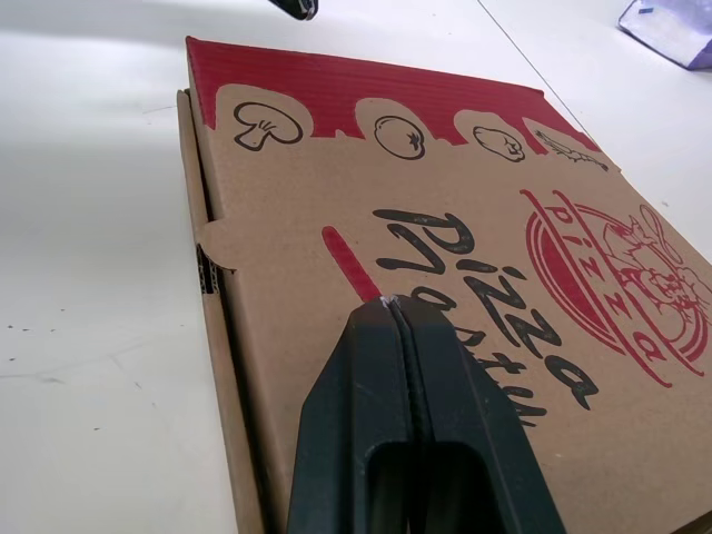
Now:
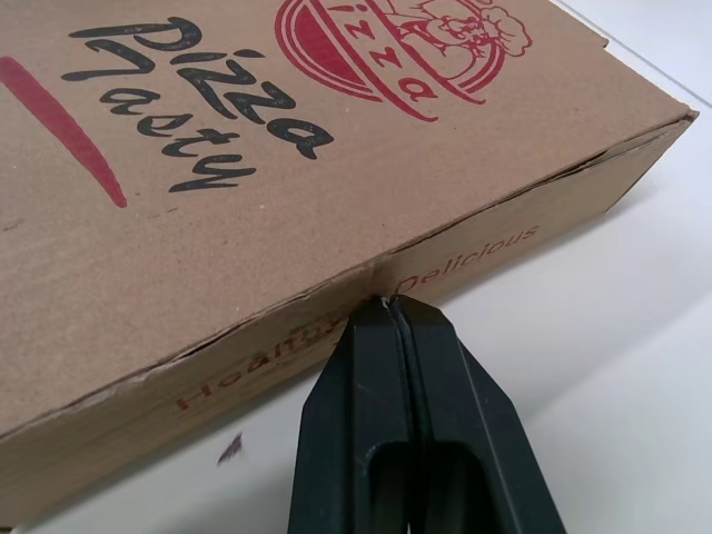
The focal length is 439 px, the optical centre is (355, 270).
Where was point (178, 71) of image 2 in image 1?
[464, 279]
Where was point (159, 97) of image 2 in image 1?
[456, 305]
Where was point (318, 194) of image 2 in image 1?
[601, 452]
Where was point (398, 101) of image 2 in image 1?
[638, 358]
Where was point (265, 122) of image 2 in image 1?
[542, 357]
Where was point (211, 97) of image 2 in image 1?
[496, 316]
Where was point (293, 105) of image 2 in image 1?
[559, 342]
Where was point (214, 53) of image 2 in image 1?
[487, 265]
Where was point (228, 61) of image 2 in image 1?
[500, 277]
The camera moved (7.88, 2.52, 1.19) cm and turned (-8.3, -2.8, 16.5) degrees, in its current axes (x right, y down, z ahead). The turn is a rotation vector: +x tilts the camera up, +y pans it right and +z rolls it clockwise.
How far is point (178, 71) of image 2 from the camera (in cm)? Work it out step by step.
Match in image 1: (464, 279)
Lens distortion: small
With the camera's turn undone = (464, 279) rotated by (8.3, 2.8, -16.5) degrees = (477, 180)
Shift in x = 477 − 178 = 299 px
Pixels from centre = 477 − 355 = 122 px
Depth = (focal length × move right − pixels from centre × move ahead) / shift = (439 × 7.88 − 122 × 1.19) / 299 = (3459.32 − 145.18) / 299 = 3314.14 / 299 = 11.1 cm
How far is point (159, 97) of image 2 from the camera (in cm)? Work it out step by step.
Match in image 1: (456, 305)
Lens distortion: small
With the camera's turn undone = (456, 305) rotated by (8.3, 2.8, -16.5) degrees = (476, 208)
Shift in x = 476 − 159 = 317 px
Pixels from centre = 476 − 355 = 121 px
Depth = (focal length × move right − pixels from centre × move ahead) / shift = (439 × 7.88 − 121 × 1.19) / 317 = (3459.32 − 143.99) / 317 = 3315.33 / 317 = 10.5 cm
